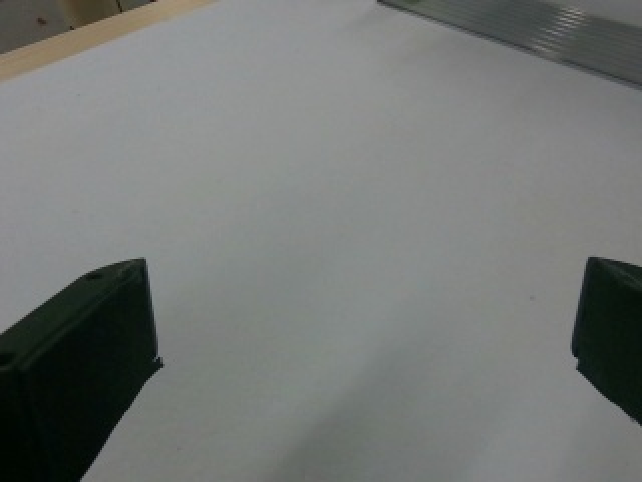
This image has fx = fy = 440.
<question>From where this photo was taken, how far away is the spot at pixel (x=494, y=462)?</question>
<answer>0.146 m</answer>
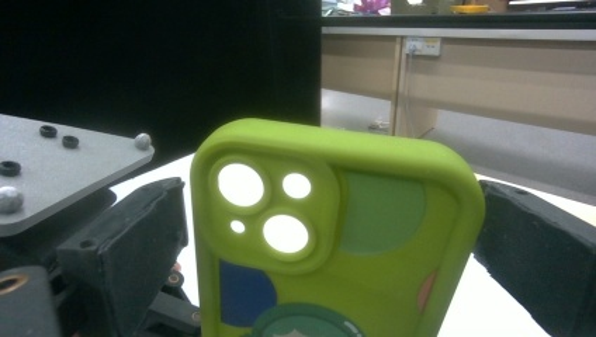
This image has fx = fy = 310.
<question>From where this photo was taken, how far away is the spot at pixel (x=473, y=142)?</question>
<answer>1.908 m</answer>
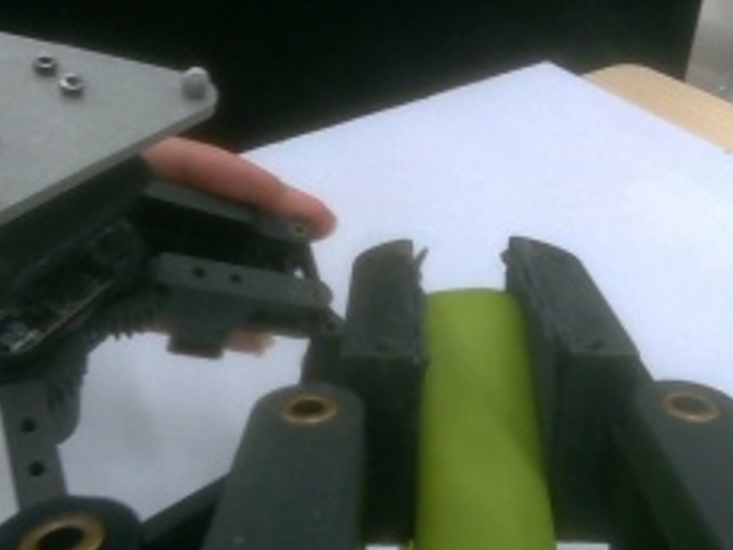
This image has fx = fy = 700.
<question>From where this photo was taken, how far away is the spot at pixel (x=276, y=49)?</question>
<answer>0.959 m</answer>
